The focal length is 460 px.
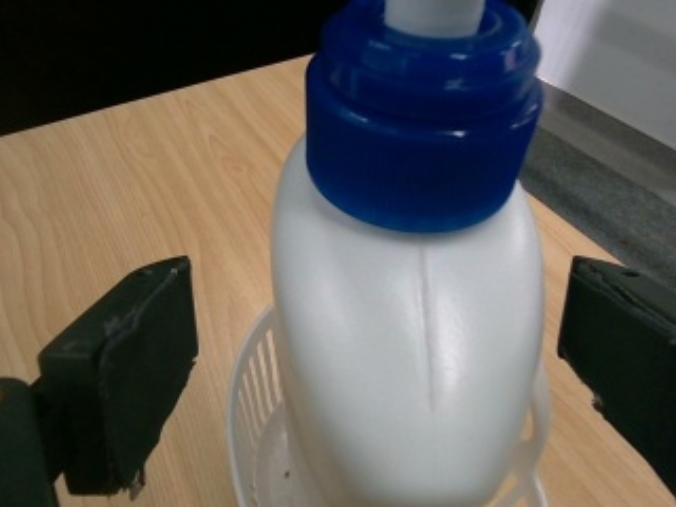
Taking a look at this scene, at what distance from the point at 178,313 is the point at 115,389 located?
0.022 m

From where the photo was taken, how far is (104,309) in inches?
2.85

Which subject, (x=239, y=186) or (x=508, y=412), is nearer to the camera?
(x=508, y=412)

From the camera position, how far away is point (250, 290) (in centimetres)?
32.1

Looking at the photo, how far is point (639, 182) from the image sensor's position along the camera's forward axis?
1.336m

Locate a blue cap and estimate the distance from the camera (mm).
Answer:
(419, 113), 60 mm

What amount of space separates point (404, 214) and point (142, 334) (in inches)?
1.77

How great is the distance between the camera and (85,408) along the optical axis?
2.45 inches

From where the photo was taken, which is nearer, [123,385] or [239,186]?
[123,385]

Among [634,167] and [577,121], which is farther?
[577,121]

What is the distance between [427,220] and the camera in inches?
2.67

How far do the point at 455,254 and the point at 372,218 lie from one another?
14 mm

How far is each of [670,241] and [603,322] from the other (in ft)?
4.473

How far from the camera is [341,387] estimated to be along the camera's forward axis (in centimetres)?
6.5

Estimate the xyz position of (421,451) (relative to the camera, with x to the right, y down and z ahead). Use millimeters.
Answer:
(11, 26, 61)

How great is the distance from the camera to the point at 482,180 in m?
0.065

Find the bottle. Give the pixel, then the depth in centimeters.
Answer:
(408, 349), 6.4 centimeters

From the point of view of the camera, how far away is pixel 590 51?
4.481ft

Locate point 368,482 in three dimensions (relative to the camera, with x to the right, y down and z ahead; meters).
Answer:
(0.004, 0.032, 0.063)
